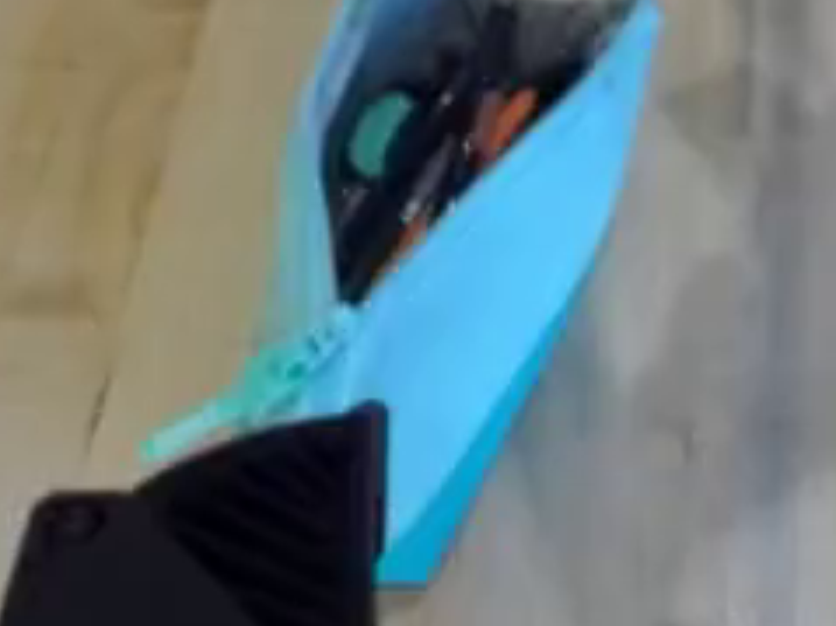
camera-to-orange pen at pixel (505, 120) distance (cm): 47.1
